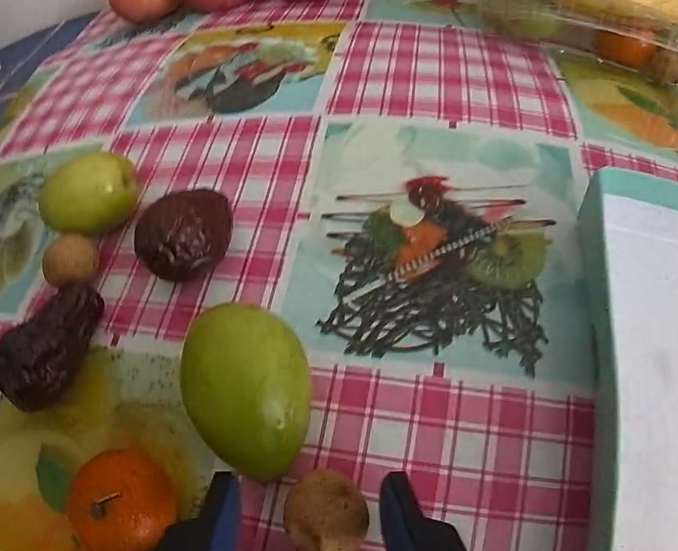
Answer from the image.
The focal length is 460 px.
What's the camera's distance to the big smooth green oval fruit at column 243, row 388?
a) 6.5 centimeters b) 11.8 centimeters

b

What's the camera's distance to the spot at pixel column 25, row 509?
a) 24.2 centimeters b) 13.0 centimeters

b

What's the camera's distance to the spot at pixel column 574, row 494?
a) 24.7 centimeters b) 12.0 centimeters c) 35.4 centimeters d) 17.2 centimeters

b

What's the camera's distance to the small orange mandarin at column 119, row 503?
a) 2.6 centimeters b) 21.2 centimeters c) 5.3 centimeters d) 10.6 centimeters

d

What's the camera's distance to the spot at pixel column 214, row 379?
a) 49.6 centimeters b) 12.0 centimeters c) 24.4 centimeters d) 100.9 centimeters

b

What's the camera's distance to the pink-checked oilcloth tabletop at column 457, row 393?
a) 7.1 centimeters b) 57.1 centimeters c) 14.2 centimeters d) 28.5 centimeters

c

